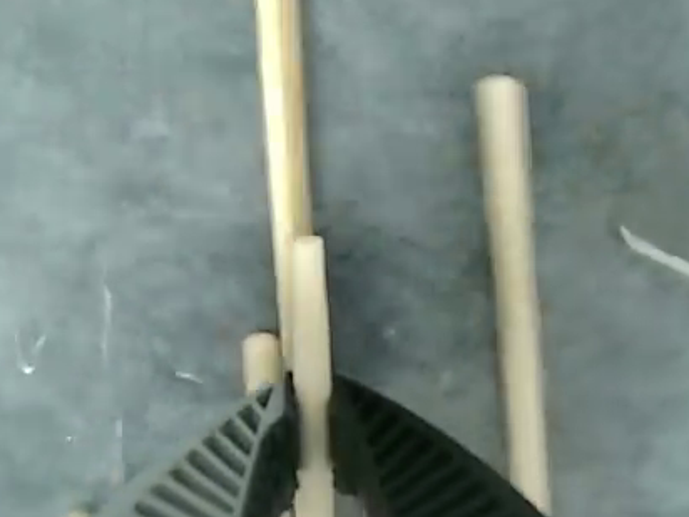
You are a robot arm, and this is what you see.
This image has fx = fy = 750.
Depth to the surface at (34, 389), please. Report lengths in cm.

Its depth is about 12.3 centimetres.

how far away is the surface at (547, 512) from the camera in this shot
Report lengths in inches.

Maybe 5.6 inches.

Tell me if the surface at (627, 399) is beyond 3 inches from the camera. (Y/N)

Y.

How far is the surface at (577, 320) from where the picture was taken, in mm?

134 millimetres or so.

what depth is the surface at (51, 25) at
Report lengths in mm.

Looks like 110 millimetres.

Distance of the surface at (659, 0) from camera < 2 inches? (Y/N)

N.

